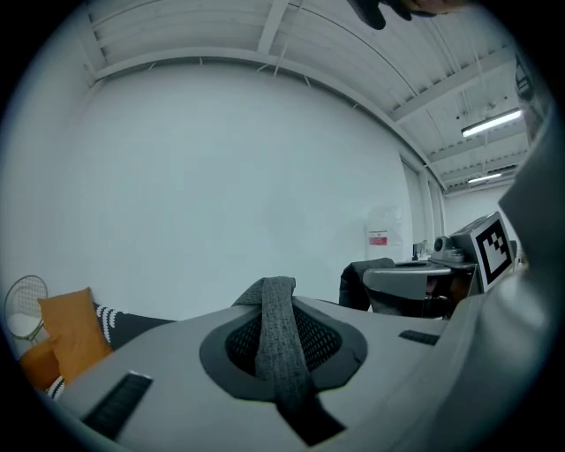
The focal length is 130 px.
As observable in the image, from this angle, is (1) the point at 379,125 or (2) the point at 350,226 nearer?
(2) the point at 350,226

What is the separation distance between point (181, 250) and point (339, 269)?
38.62 inches

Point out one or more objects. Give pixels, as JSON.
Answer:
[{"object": "grey woven strap", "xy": [274, 309]}]

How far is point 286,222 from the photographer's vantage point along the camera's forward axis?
30.67 inches

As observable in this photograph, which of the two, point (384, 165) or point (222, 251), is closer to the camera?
point (222, 251)

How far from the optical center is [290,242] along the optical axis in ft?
2.539

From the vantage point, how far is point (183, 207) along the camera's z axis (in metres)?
0.593

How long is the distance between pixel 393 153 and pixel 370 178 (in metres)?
0.933

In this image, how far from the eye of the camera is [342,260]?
0.894 m

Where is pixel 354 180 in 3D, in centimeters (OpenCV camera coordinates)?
(59.7, -38.3, 101.1)

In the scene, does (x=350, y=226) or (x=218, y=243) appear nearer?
(x=218, y=243)

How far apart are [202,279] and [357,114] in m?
2.187

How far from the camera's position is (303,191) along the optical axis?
835 mm

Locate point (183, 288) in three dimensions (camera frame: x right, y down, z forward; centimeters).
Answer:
(-51.8, 32.3, 55.7)

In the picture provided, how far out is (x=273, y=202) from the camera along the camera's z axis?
763 millimetres

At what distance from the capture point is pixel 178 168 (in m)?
0.592

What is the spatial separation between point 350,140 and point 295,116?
585mm

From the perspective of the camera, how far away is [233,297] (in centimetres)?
63.9
